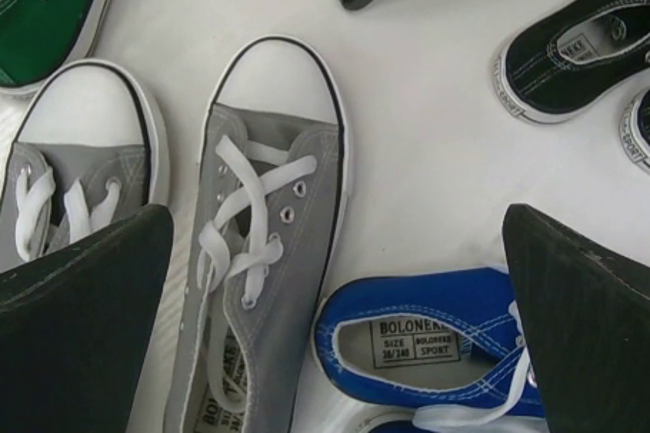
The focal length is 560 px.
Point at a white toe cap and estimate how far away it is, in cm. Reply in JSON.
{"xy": [275, 77], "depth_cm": 31.9}
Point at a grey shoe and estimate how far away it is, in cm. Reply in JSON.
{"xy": [275, 156], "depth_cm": 29.8}
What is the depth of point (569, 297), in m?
0.110
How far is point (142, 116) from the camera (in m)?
0.313
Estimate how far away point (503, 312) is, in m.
0.282
